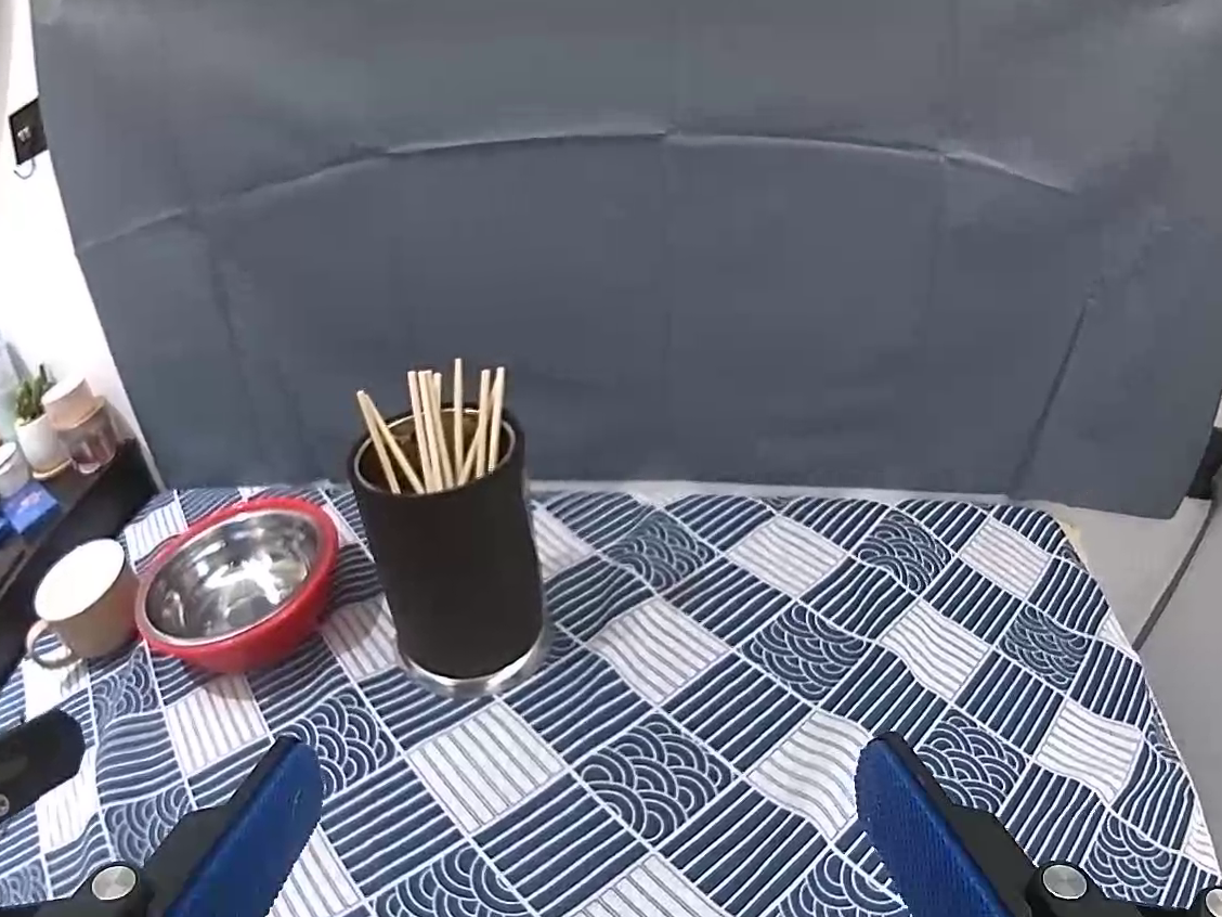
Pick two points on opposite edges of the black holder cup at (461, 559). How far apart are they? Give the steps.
Physical size: about 9.9 cm
Edges: (378, 573), (534, 547)
Apparent size = sqrt((534 - 378)^2 + (573 - 547)^2) = 158 px
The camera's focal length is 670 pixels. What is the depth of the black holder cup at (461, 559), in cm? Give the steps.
Depth = focal length * physical size / apparent size = 670 * 9.9 / 158 = 42.0 cm
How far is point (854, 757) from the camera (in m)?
0.38
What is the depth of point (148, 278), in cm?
51.4
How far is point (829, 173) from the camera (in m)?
0.40
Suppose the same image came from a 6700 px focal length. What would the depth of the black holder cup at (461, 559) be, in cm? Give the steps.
Depth = focal length * physical size / apparent size = 6700 * 9.9 / 158 = 419.8 cm
